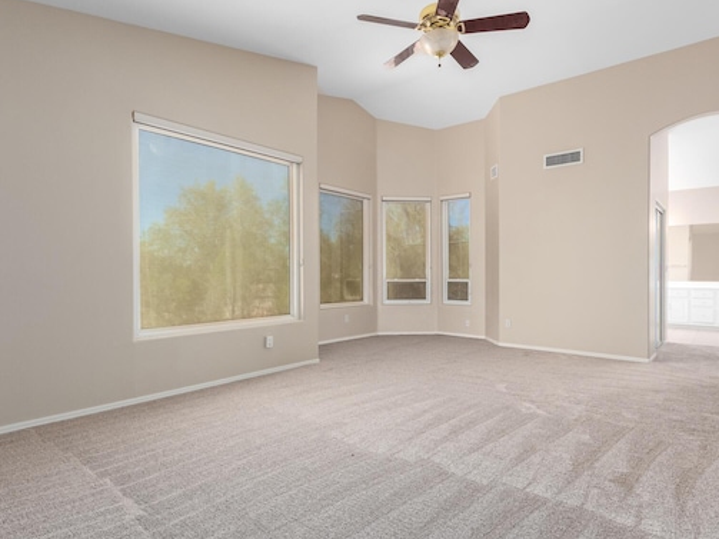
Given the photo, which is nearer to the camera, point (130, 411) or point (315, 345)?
point (130, 411)

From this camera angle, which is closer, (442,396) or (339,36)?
(442,396)

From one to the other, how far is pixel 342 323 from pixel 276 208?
2677 mm

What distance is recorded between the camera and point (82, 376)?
11.5ft

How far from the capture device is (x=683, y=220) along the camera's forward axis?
29.2ft

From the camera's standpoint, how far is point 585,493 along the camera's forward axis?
2096 millimetres

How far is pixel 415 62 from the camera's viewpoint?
207 inches

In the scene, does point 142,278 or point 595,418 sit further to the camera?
point 142,278

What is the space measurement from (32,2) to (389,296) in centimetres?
588

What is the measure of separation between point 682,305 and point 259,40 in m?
9.02

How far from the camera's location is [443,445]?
2743 mm

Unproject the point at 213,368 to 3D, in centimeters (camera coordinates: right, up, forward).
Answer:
(-144, -98, 432)

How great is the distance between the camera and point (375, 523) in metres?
1.90

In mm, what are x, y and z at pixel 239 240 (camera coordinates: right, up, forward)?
(-1283, 303, 4698)

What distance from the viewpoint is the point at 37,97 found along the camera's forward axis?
11.0ft

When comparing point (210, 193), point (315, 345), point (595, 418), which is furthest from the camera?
point (315, 345)

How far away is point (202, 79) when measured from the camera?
430 cm

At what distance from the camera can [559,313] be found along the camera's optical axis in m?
5.80

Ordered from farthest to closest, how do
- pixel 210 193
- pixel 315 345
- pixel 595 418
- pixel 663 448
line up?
pixel 315 345 > pixel 210 193 > pixel 595 418 > pixel 663 448

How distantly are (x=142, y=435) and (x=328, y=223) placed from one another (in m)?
4.58

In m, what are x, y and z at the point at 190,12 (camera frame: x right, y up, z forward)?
(-1.45, 2.22, 3.83)

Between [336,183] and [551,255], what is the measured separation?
3.45 meters

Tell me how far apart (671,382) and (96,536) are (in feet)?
16.0
